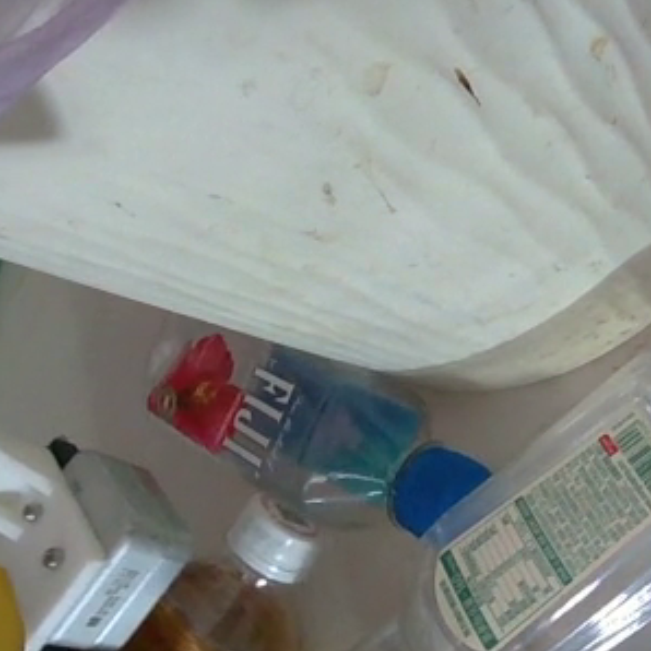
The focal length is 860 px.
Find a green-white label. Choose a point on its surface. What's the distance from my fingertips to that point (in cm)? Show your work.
Where the fingertips would meet: pixel (442, 612), depth ≈ 9.4 cm
Green-white label: pixel (510, 566), depth ≈ 22.7 cm
Forward = object depth - fingertip depth = 22.7 - 9.4 = 13.3 cm
Right of the fingertips ≈ 2.0 cm
Down from the fingertips ≈ 3.5 cm
Distance = √(forward² + right² + down²) = √(13.3² + 2.0² + 3.5²) = 13.9 cm
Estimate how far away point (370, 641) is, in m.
0.263
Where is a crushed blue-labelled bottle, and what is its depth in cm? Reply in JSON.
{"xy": [326, 435], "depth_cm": 28.7}
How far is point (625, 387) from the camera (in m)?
0.228
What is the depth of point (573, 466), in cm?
22.6
